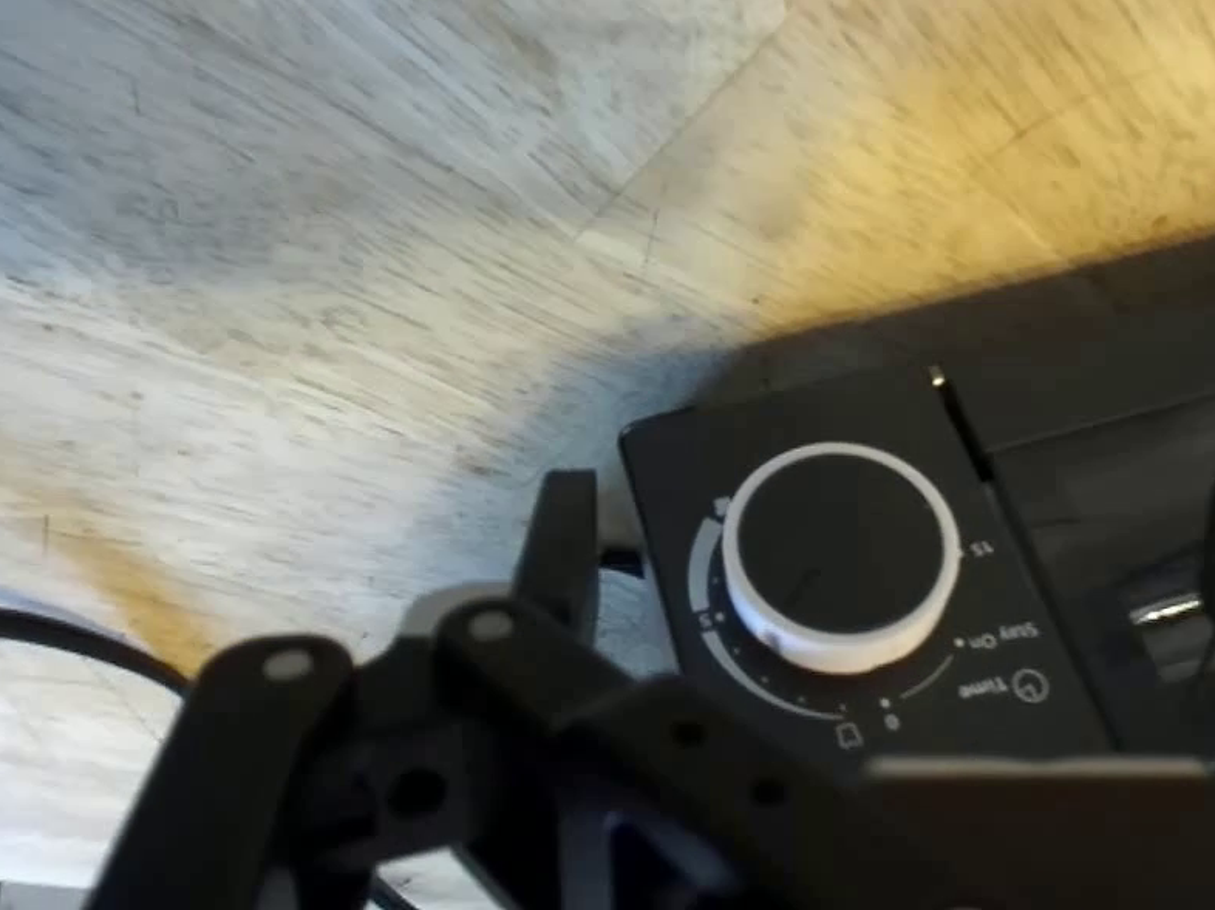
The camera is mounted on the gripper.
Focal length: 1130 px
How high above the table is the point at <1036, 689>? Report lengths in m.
about 0.100 m
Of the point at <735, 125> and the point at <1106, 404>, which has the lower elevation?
the point at <735, 125>
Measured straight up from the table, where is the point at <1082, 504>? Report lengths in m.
about 0.065 m
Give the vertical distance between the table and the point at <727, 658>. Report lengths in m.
about 0.082 m
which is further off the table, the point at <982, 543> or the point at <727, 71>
the point at <982, 543>
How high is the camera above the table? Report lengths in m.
about 0.190 m
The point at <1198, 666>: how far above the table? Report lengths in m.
about 0.101 m
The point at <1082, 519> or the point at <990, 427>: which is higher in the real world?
the point at <1082, 519>
